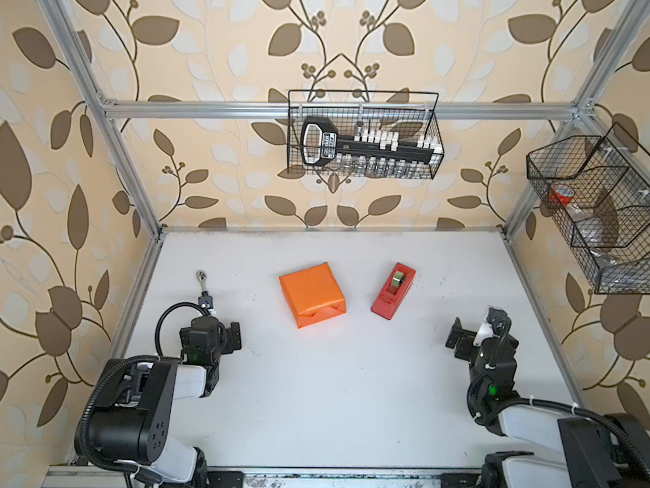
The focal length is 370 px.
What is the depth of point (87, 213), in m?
0.92
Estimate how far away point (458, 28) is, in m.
0.80
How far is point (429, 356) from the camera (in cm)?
96.4
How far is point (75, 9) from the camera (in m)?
0.79
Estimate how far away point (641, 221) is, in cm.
73.0
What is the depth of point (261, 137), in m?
1.01
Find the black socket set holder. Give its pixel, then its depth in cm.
(320, 141), 85.2 cm
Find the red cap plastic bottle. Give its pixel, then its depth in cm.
(592, 227), 80.3 cm
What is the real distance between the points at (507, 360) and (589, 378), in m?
0.43
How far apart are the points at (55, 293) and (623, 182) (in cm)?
122.0
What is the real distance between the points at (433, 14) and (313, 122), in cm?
33.3
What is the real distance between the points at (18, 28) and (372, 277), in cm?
95.1
